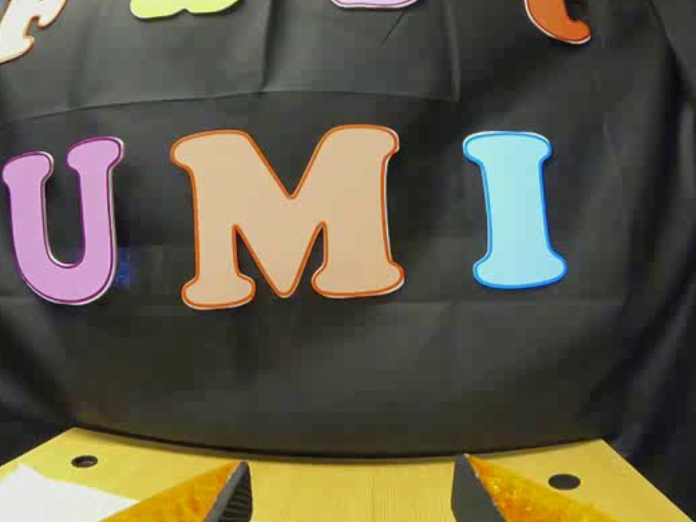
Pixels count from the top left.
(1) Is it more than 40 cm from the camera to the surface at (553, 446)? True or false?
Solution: True.
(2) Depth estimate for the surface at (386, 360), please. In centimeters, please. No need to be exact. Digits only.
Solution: 62
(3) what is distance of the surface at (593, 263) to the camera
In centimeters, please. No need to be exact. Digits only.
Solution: 63
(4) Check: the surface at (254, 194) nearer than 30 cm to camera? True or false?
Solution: False.
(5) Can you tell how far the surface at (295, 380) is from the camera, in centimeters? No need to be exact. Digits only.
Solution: 62
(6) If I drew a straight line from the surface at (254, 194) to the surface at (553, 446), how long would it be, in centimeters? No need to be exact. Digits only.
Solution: 70
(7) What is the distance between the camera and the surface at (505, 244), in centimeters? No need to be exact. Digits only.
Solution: 63
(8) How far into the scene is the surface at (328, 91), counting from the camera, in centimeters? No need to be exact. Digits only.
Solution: 62
